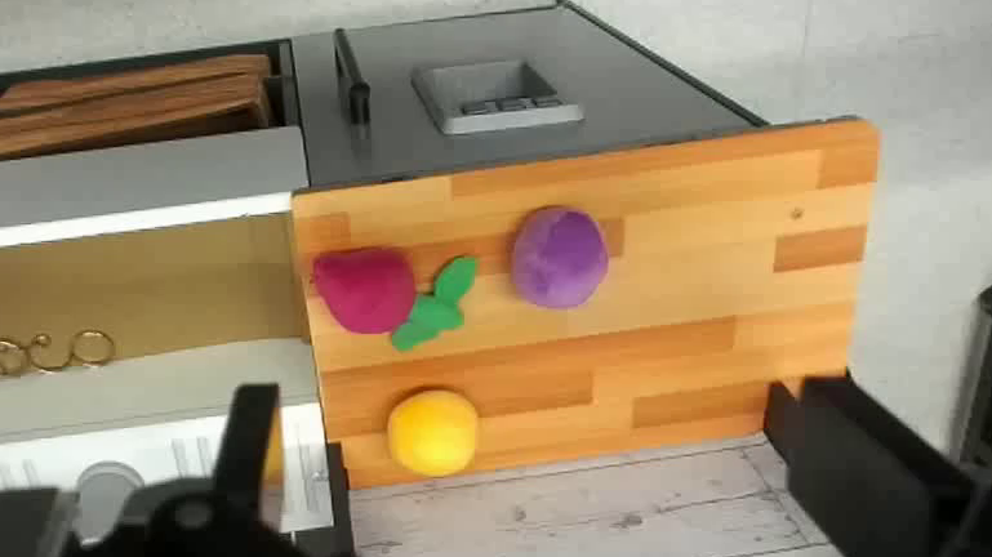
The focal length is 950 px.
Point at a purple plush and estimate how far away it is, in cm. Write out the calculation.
Position in the image: (557, 261)
Opposite edges: (559, 206), (559, 307)
Size in the image = 307 − 206 = 101 px
Physical size ≈ 6.8 cm
Distance = focal length × physical size ÷ size in the image = 950 × 6.8 ÷ 101 = 64.0 cm
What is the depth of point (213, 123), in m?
0.863
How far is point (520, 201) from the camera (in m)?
0.632
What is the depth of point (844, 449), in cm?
14.5
